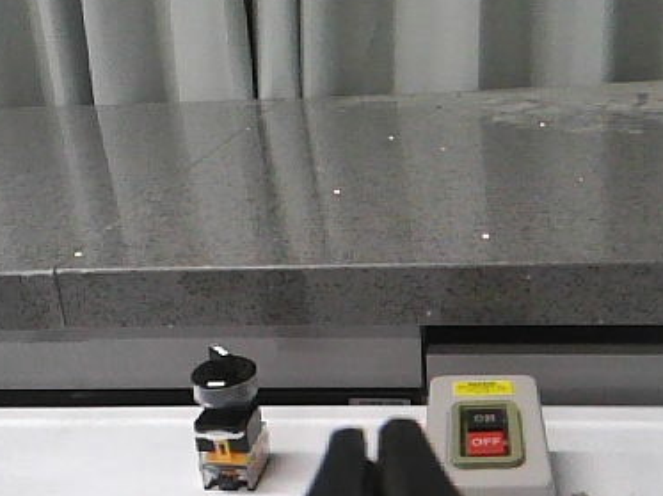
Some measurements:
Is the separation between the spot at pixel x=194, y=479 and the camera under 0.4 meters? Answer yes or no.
no

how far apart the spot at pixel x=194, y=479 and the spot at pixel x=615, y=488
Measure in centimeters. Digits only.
22.7

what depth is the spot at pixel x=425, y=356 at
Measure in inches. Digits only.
21.5

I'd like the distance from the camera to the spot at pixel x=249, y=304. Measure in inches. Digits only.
21.0

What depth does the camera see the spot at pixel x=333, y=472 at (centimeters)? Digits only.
9.7

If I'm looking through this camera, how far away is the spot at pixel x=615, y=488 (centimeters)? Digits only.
44.6

